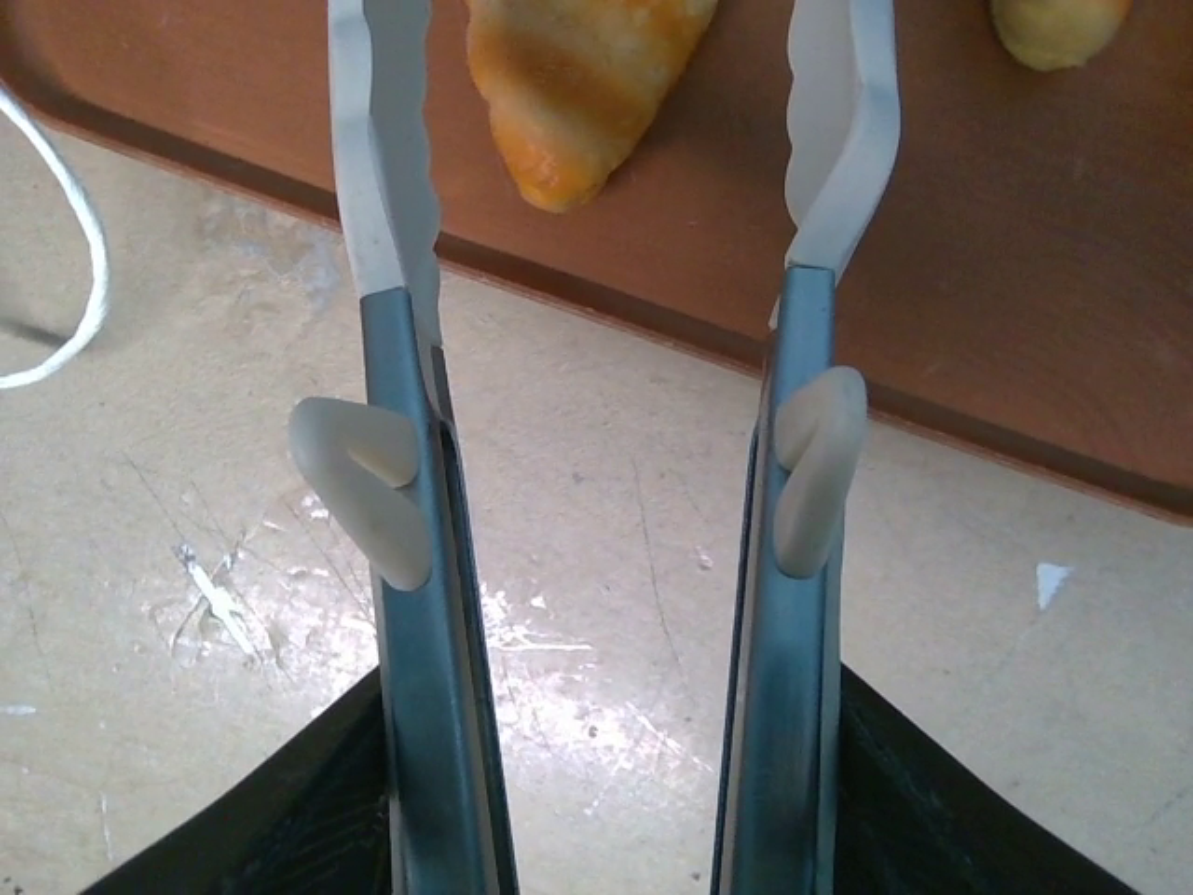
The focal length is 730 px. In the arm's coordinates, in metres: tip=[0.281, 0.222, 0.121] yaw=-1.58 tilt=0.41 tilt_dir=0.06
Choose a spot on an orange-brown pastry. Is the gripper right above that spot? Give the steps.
Orange-brown pastry: pixel (573, 75)
Spot straight below the gripper: (620, 527)
Gap right in the image ≈ -0.010 m
Gap up in the image ≈ 0.114 m
Image right, in the arm's axes = (cos(yaw), sin(yaw)) = (cos(-1.58), sin(-1.58)) = (-0.009, -1.000)
Image up, in the arm's axes = (-sin(yaw), cos(yaw)) = (1.000, -0.009)
Move = gap right × image right + gap up × image up = -0.010 × (-0.009, -1.000) + 0.114 × (1.000, -0.009) = (0.114, 0.009) m
New position = tip + move = (0.281, 0.222) + (0.114, 0.009) = (0.395, 0.231) m
Distance to move = √(0.114² + 0.009²) = 0.114 m
Lined up (within 0.02 m)? 0.114 ≥ 0.02, so no
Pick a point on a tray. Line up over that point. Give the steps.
Tray: pixel (1016, 317)
Spot straight below the gripper: (620, 527)
Gap right in the image ≈ 0.107 m
Gap up in the image ≈ 0.057 m
Image right, in the arm's axes = (cos(yaw), sin(yaw)) = (cos(-1.58), sin(-1.58)) = (-0.009, -1.000)
Image up, in the arm's axes = (-sin(yaw), cos(yaw)) = (1.000, -0.009)
Move = gap right × image right + gap up × image up = 0.107 × (-0.009, -1.000) + 0.057 × (1.000, -0.009) = (0.056, -0.108) m
New position = tip + move = (0.281, 0.222) + (0.056, -0.108) = (0.337, 0.114) m
Distance to move = √(0.056² + (-0.108)²) = 0.122 m
Lined up before moving (within 0.02 m)? 0.122 ≥ 0.02, so no
